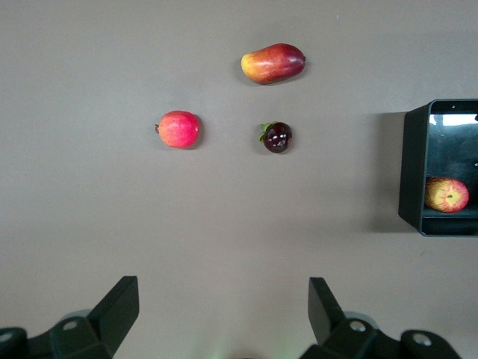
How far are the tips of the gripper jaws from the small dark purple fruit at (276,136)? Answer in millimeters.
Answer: roughly 432mm
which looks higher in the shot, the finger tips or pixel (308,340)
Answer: In the shot, the finger tips appear higher than pixel (308,340).
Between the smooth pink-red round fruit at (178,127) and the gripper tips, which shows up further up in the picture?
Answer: The smooth pink-red round fruit at (178,127) is further up in the picture.
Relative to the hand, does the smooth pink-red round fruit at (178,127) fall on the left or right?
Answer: My answer: left.
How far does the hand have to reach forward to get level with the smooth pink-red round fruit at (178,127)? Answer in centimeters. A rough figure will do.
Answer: I'd say 40cm.
